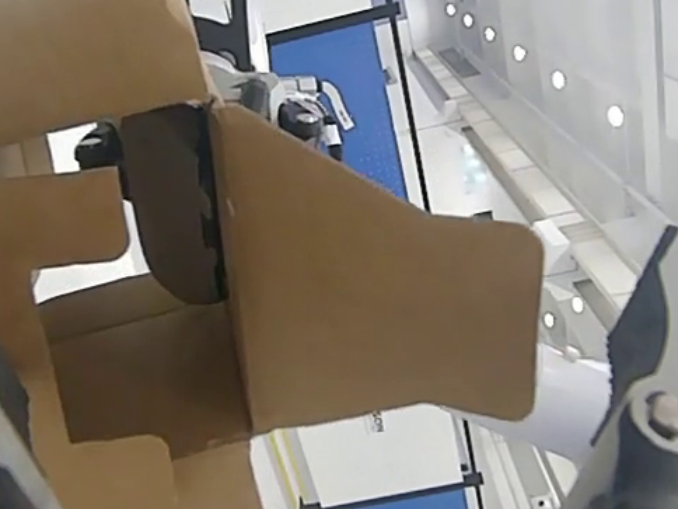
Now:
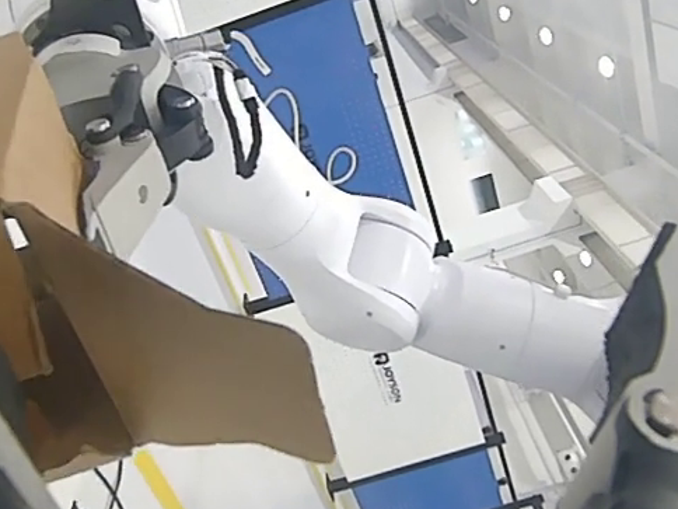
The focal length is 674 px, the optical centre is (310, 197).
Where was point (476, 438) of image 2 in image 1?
[455, 475]
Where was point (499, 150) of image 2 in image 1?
[501, 188]
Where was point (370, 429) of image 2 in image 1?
[349, 457]
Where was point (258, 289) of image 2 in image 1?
hidden
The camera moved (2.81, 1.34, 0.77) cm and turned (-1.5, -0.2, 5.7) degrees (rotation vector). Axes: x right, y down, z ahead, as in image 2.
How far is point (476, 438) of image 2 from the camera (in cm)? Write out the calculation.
Same point in image 1: (455, 475)
Lens distortion: small
Without the rotation = (455, 475) rotated by (1.5, 0.2, -5.7) degrees = (482, 439)
Shift in x = 482 − 476 = 6 px, too small to triangulate
Depth by eye ≈ 366.2 cm
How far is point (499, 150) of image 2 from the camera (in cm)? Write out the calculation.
Same point in image 1: (501, 188)
Lens distortion: small
Without the rotation = (501, 188) rotated by (1.5, 0.2, -5.7) degrees = (501, 151)
Shift in x = 501 − 499 = 2 px, too small to triangulate
Depth by eye ≈ 665.8 cm
